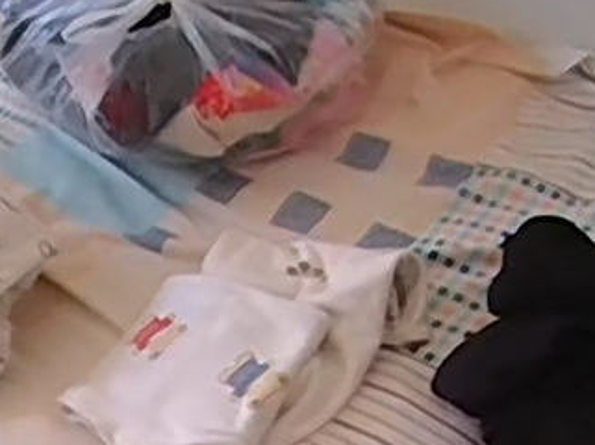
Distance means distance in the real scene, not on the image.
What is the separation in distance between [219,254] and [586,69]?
1.145 ft

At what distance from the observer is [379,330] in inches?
26.95

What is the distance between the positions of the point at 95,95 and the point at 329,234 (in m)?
0.206

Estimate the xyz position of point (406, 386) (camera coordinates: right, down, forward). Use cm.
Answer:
(7.0, 10.4, 67.5)

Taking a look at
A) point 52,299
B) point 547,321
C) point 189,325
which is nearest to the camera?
point 547,321

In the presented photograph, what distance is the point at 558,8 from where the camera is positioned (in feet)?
3.508

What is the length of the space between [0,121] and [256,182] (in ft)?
0.878

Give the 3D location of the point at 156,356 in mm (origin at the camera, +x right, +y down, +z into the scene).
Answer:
(-92, 88, 694)

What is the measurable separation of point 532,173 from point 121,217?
0.322m

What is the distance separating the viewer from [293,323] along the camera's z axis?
0.683 meters

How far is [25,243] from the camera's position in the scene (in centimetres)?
74.9

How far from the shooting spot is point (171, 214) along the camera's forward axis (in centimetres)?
84.3

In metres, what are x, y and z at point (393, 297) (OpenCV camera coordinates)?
(0.064, 0.050, 0.710)

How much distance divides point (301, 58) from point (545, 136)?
0.677ft

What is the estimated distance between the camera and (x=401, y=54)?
3.114 ft

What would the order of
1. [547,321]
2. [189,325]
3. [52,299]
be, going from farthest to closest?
[52,299]
[189,325]
[547,321]

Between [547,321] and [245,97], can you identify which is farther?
[245,97]

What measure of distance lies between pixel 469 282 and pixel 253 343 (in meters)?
0.166

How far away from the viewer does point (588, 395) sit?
60.7cm

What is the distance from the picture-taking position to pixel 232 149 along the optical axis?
830 millimetres

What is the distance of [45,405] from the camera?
707 mm

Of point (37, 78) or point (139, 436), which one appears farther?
point (37, 78)

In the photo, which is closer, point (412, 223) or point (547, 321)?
point (547, 321)
